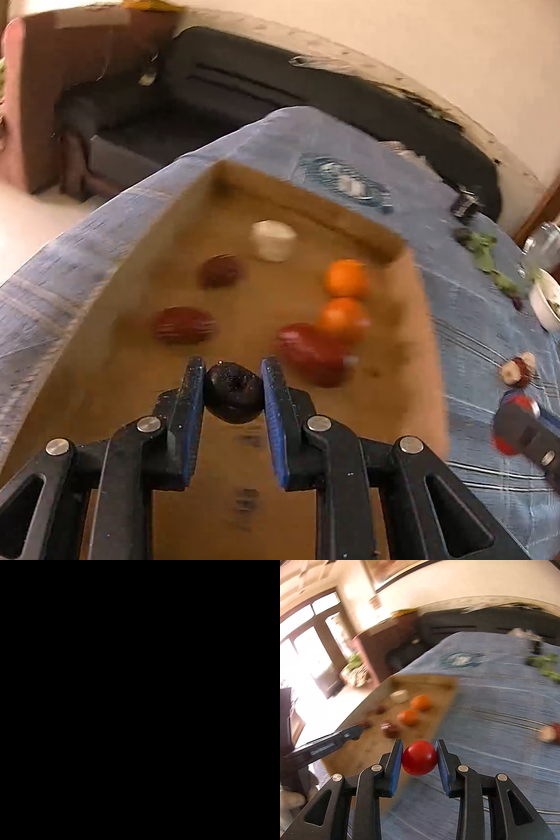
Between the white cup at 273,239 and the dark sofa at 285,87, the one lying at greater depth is the dark sofa.
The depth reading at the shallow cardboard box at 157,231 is 177 mm.
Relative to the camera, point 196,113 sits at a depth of 1254 mm.
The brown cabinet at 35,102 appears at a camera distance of 792 mm.
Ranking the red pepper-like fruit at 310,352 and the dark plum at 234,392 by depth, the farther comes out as the red pepper-like fruit.
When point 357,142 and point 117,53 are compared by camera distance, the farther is point 117,53.
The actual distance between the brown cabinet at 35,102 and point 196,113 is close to 760 mm.
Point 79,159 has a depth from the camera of 1042 mm.
